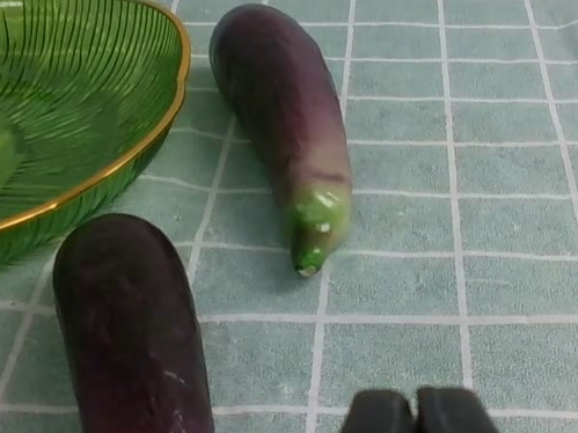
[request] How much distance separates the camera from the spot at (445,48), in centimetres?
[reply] Its depth is about 53.8 centimetres.
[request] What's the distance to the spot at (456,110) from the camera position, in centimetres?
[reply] 48.2 centimetres, roughly.
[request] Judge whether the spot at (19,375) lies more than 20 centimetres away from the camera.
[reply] Yes
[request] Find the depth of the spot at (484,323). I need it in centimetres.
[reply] Somewhere near 35.7 centimetres.
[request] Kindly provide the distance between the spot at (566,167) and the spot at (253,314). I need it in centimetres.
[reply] About 15.9 centimetres apart.
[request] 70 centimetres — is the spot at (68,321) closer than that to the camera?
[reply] Yes
